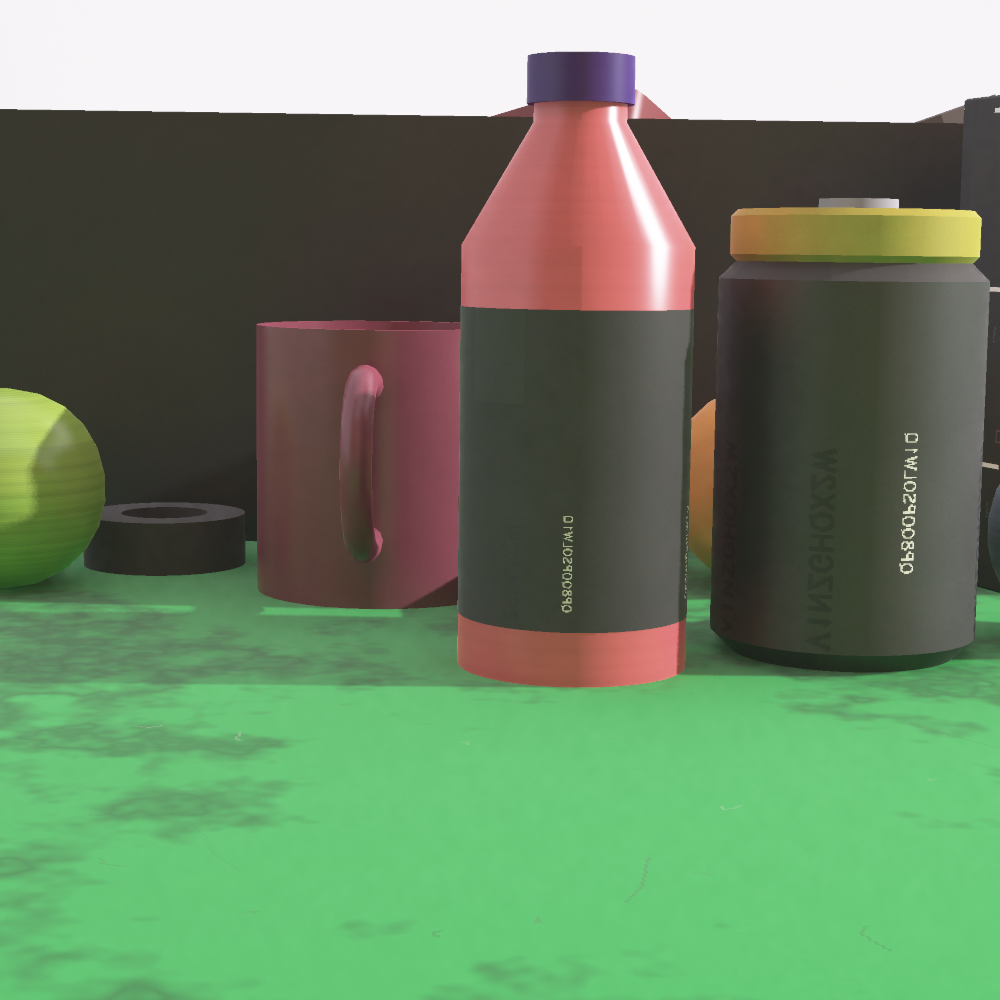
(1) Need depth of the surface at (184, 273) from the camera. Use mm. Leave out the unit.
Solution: 782
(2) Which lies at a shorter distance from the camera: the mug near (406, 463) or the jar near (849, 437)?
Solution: jar
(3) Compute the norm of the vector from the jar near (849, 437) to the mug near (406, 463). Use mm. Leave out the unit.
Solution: 161
